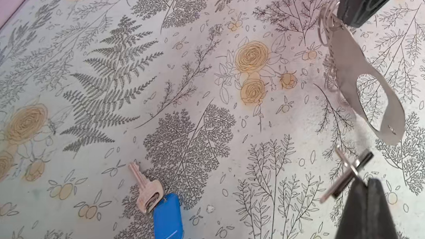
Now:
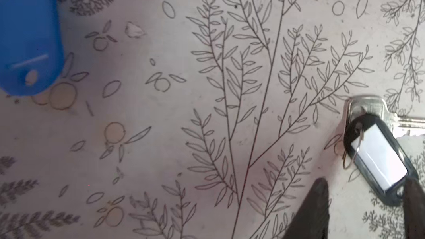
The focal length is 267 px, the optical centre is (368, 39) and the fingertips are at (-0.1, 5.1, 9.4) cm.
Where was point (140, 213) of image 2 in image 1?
out of view
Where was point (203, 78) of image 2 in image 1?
[242, 223]
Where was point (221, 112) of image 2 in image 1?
out of view
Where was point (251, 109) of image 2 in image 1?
[266, 233]
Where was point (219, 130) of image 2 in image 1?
out of view
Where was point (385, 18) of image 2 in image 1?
[325, 158]
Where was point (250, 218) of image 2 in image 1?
out of view
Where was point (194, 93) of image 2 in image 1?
[238, 233]
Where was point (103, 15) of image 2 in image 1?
[197, 206]
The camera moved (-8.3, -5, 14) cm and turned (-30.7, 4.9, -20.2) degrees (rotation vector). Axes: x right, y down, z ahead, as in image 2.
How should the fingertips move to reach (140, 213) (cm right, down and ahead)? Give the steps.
In image 1: out of view, so can't triangulate
Depth by eye ~ 11.6 cm
Right of the camera ~ -9.9 cm
Down from the camera ~ 7.1 cm
Offset = (right, down, depth) - fingertips = (-9.9, 7.1, 11.6) - (-0.1, 5.1, 9.4) = (-9.8, 2.0, 2.2) cm
If I closed now, would that point be between the fingertips? no
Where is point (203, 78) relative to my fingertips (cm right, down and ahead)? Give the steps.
In image 1: (242, 223)
Lens distortion: small, but non-square pixels can throw off triangulation
Depth by eye ~ 11.8 cm
Right of the camera = (x - centre x) * depth / focal length = (203 - 368) * 11.8 / 267 = -7.3 cm
Down from the camera = (y - centre y) * depth / focal length = (78 - 39) * 11.8 / 267 = 1.7 cm
Offset = (right, down, depth) - fingertips = (-7.3, 1.7, 11.8) - (-0.1, 5.1, 9.4) = (-7.2, -3.4, 2.4) cm
If I closed now, would that point be between the fingertips? no
